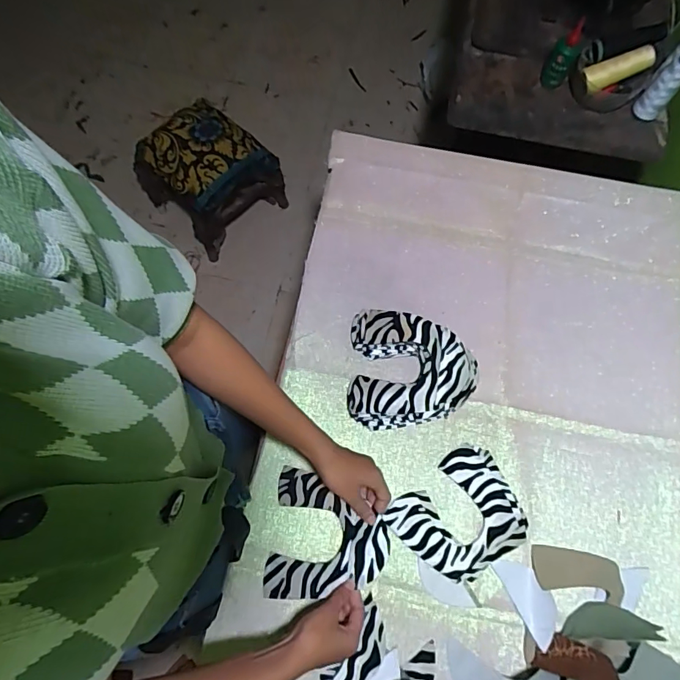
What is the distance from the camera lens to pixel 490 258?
75.0 centimetres

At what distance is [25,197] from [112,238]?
0.081m

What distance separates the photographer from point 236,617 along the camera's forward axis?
582 mm

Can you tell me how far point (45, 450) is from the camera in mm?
227

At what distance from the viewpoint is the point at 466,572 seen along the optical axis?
1.945ft

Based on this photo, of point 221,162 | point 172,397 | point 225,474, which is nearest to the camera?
point 172,397

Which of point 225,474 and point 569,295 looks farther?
point 569,295

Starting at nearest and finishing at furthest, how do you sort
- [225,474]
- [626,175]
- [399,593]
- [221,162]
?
[225,474] → [399,593] → [626,175] → [221,162]

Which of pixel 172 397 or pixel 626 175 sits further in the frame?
pixel 626 175

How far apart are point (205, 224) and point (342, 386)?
0.897 metres

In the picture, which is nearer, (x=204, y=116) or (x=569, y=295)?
(x=569, y=295)

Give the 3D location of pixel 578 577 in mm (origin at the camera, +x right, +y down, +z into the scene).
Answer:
(308, 306, 593)

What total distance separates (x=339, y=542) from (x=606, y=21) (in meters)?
1.042

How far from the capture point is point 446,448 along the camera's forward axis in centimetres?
64.7

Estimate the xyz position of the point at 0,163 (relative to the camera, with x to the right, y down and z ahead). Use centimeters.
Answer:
(-14.8, -7.7, 20.0)

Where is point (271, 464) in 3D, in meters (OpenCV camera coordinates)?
(-0.095, 0.171, 0.633)

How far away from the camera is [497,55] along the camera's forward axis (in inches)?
34.74

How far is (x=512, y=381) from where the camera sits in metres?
0.687

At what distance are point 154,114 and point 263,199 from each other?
63.9 cm

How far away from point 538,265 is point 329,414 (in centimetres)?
41.5

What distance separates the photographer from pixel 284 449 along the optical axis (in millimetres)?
653

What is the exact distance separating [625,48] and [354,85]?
1213 mm

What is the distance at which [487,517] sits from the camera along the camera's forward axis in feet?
2.014
